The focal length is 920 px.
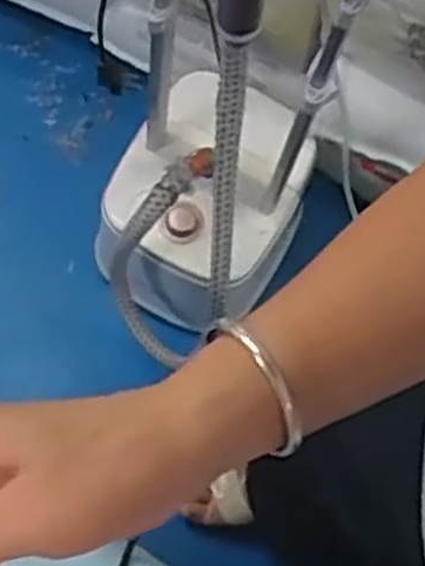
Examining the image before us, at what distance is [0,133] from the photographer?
140.1 centimetres

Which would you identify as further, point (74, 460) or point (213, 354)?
point (213, 354)

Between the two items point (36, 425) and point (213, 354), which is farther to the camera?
point (213, 354)

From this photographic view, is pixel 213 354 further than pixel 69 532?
Yes

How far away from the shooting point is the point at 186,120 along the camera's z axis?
1184mm

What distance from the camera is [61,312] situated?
124.8 cm

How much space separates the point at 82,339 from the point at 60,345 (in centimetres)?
3.2

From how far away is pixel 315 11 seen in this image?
3.983 ft

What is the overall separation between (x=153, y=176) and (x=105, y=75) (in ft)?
0.819

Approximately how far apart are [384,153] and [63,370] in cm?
50.6

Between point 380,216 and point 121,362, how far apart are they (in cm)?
90.1

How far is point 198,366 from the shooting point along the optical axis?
0.357m

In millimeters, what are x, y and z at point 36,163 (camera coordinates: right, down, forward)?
(-272, -184, 1392)

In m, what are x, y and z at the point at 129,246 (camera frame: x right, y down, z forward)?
(-0.099, -0.044, 1.089)

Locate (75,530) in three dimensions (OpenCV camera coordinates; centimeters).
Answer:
(-4.5, 8.0, 30.1)

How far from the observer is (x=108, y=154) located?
1.430 m

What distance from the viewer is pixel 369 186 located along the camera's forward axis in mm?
1310

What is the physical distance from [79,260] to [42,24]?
1.317 ft

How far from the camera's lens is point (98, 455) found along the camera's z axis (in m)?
0.309

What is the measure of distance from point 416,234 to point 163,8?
0.560 meters

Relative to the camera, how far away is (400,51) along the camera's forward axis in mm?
1068
